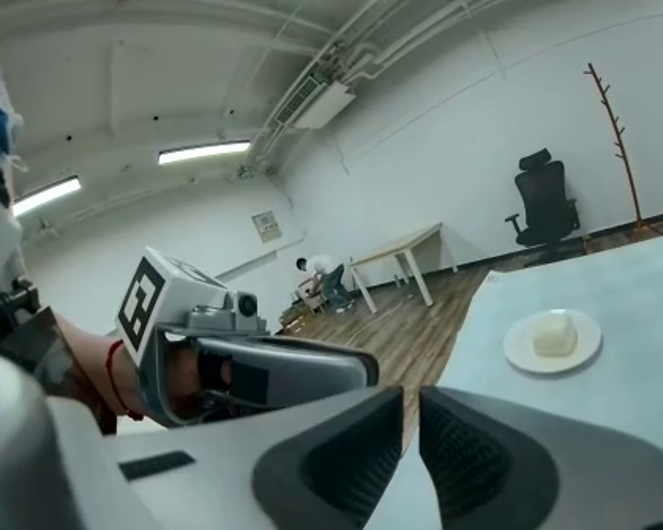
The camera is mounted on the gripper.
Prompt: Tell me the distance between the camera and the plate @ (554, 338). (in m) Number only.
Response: 0.22

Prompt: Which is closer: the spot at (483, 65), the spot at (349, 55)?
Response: spot at (483, 65)

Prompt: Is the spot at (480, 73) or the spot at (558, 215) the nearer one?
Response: spot at (558, 215)

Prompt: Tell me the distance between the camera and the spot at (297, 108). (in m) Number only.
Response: 2.98

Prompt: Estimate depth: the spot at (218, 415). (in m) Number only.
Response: 0.15

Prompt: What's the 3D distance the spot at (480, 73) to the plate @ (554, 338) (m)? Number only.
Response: 3.09

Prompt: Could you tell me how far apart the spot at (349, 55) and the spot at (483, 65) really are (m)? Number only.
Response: 1.60

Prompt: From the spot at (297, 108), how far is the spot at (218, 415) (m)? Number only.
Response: 3.61

